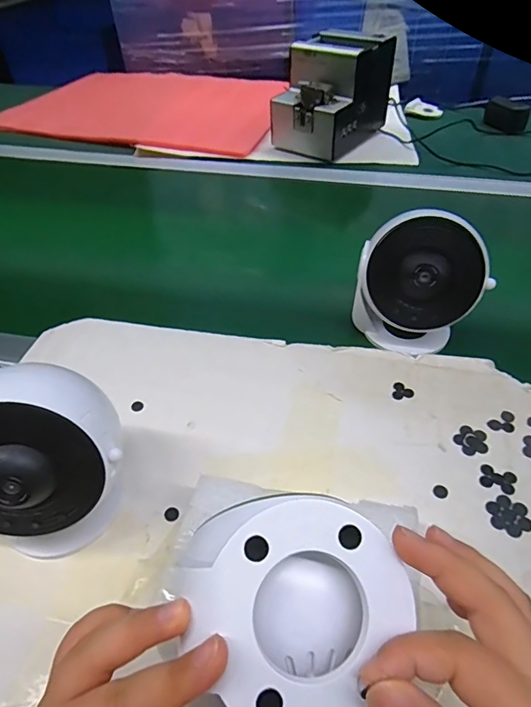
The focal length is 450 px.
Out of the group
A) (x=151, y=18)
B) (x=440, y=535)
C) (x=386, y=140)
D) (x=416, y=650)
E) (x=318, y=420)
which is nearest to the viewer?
(x=416, y=650)

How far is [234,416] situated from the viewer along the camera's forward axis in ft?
1.274

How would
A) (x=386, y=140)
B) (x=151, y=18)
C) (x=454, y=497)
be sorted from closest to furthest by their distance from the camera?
(x=454, y=497) < (x=386, y=140) < (x=151, y=18)

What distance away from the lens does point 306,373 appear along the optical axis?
42.2cm

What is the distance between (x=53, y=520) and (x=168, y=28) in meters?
1.130

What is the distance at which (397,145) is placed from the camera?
80.6cm

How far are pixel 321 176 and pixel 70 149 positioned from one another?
0.454 metres

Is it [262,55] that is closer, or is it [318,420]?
[318,420]

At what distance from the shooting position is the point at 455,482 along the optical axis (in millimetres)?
344

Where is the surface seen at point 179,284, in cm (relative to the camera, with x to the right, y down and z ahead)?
(-28.0, -22.6, 147.5)

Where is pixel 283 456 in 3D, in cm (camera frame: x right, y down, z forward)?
(1.4, 8.1, 35.9)

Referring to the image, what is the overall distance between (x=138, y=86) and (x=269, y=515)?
3.605ft

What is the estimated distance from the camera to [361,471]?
1.140 feet

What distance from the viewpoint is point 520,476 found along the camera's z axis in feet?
1.139

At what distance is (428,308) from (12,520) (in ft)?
1.164

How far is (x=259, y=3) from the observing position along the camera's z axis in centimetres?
96.4

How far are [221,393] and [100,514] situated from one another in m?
0.138

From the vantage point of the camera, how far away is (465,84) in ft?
3.254

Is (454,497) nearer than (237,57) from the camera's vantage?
Yes

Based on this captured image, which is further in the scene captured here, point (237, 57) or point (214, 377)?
point (237, 57)

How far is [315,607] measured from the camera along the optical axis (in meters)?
0.199

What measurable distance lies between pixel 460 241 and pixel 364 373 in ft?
0.457

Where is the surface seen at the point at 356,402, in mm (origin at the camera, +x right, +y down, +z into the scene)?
(80, 43, 399)
